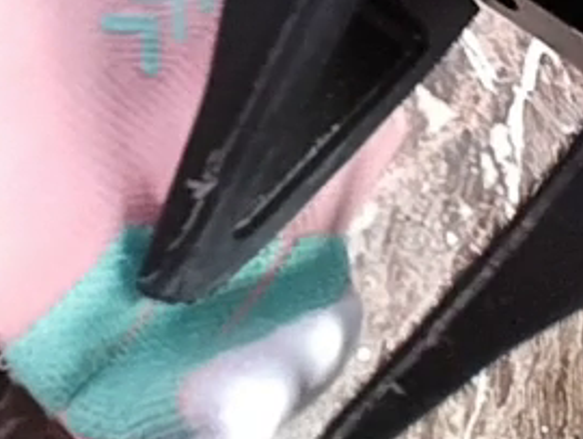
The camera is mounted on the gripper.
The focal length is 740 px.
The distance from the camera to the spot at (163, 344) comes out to 4.4 in.
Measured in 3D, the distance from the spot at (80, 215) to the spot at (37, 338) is 0.8 in.
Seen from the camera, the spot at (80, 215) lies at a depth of 4.5 in.
